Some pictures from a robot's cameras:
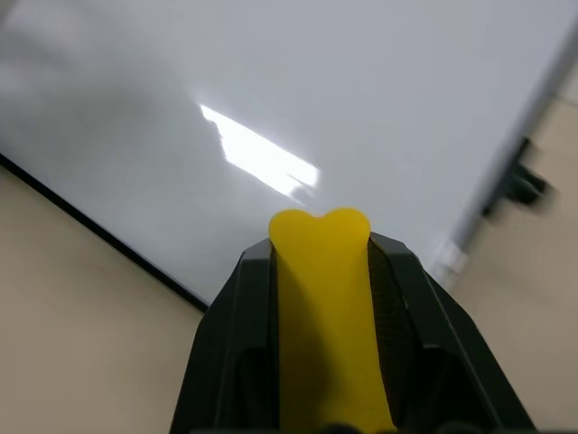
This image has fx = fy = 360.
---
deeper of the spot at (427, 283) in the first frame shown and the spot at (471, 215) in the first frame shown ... the spot at (471, 215) in the first frame shown
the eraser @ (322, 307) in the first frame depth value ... 8.6 centimetres
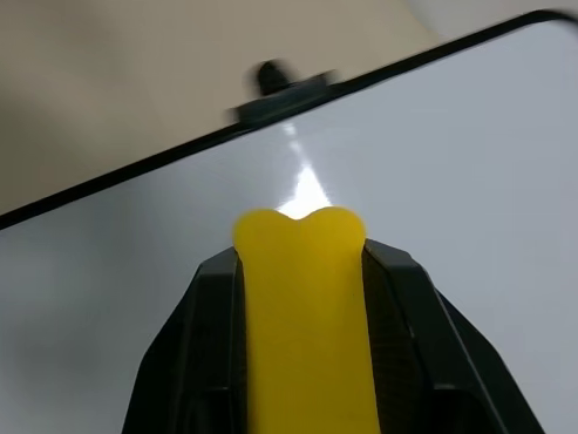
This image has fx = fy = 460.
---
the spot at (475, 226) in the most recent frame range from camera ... 12.1 centimetres
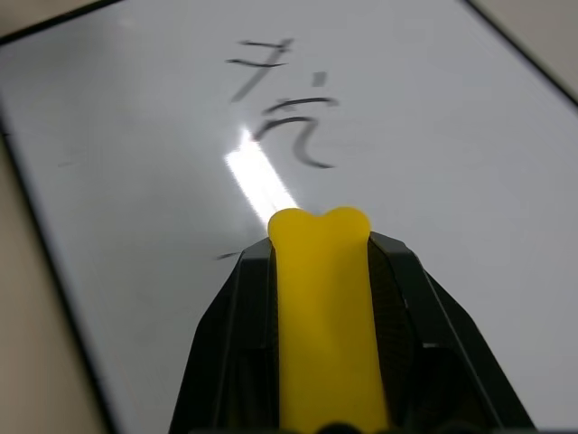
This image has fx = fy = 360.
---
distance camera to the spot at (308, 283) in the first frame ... 8.7 centimetres
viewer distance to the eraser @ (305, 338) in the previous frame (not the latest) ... 8.8 centimetres
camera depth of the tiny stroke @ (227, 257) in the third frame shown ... 11.9 centimetres
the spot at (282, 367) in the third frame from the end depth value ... 8.4 centimetres
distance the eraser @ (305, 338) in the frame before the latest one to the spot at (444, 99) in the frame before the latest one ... 8.7 centimetres
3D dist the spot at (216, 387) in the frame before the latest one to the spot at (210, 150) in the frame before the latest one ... 8.5 centimetres
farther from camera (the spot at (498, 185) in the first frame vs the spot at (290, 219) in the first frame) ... the spot at (498, 185) in the first frame
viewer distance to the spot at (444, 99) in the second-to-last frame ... 13.7 centimetres
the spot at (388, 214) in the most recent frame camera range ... 12.5 centimetres
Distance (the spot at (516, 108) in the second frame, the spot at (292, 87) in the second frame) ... 6.4 centimetres
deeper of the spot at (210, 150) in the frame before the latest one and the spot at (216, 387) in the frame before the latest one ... the spot at (210, 150) in the frame before the latest one
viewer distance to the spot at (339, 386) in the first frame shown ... 8.3 centimetres
